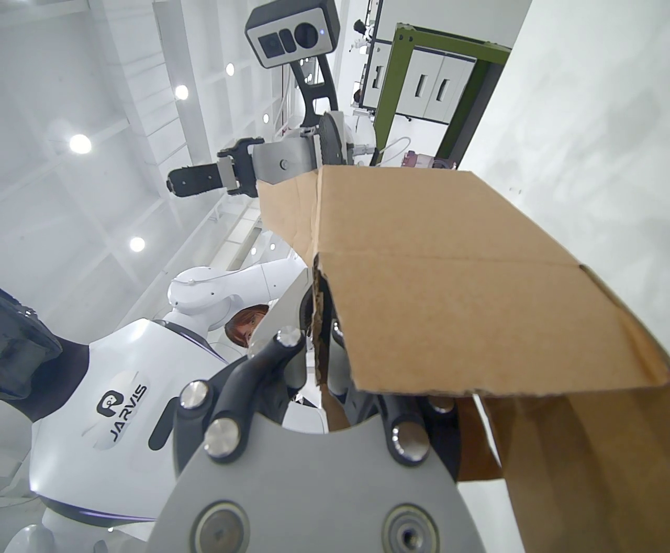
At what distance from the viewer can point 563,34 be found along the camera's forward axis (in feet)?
0.75

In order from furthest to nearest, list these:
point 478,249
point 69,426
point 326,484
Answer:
point 69,426 → point 478,249 → point 326,484

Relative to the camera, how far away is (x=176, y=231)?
4.68 m

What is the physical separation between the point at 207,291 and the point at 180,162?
498.8 centimetres

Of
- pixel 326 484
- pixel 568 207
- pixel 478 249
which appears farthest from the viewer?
pixel 568 207

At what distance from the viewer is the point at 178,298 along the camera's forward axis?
0.48 meters

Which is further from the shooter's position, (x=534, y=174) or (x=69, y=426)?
(x=69, y=426)

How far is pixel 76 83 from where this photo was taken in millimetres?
2919

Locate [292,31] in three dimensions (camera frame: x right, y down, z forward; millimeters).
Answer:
(-26, -163, 168)

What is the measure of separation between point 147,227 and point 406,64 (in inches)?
194.02

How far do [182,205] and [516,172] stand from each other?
5302mm

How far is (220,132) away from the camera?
4843 millimetres

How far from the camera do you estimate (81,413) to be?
299mm

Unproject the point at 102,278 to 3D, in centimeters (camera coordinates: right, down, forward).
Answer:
(-353.7, 26.3, 372.3)

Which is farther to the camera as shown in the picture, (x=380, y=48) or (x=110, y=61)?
(x=110, y=61)

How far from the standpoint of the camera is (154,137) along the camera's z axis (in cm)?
389.7

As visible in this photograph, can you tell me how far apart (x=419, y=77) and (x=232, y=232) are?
4.97 metres

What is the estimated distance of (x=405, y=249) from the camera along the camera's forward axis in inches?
2.93

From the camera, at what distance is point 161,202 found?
4251 millimetres

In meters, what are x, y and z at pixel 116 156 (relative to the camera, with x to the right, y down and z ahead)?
(-3.246, -1.608, 3.633)

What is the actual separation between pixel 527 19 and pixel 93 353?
804 mm

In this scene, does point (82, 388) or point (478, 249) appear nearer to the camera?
point (478, 249)

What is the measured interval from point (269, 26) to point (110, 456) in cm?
48.6
